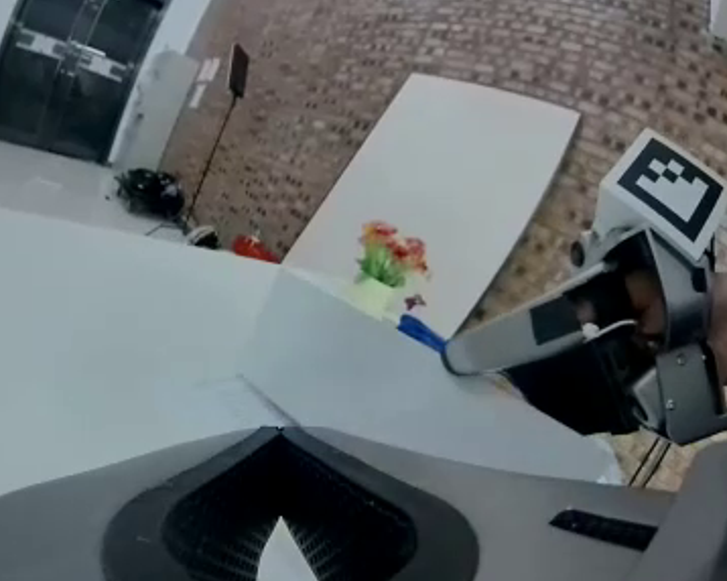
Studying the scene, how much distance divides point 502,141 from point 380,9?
4.665ft

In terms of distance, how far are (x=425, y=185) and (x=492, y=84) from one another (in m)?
0.684

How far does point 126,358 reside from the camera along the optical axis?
0.191 meters

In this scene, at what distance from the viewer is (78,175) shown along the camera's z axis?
2.465 m

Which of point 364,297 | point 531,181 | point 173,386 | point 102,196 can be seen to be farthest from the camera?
point 102,196

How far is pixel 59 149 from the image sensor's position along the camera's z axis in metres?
2.686

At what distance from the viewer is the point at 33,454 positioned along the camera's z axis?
3.59 inches

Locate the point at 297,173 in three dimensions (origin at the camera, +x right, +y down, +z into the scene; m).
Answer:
(-0.427, -0.807, 1.990)

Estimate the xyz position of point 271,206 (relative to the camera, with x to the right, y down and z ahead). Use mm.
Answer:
(-651, -618, 2102)

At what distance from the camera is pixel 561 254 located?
124.1cm

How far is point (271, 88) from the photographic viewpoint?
7.246ft

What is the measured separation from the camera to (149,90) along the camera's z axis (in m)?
2.691

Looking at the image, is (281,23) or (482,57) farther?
(281,23)

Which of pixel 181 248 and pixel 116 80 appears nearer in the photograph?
pixel 181 248

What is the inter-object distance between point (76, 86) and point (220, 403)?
16.900 ft

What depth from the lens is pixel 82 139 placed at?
287.8cm

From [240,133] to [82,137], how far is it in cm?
299.0

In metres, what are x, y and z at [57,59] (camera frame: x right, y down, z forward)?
(-3.748, -3.112, 2.081)

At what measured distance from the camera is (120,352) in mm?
192

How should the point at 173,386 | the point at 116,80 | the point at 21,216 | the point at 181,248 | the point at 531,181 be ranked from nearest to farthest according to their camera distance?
the point at 173,386 → the point at 21,216 → the point at 181,248 → the point at 531,181 → the point at 116,80

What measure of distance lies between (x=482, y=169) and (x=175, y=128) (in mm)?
3745

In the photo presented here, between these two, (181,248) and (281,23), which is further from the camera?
(281,23)

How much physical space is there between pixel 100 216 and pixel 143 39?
319.1 centimetres
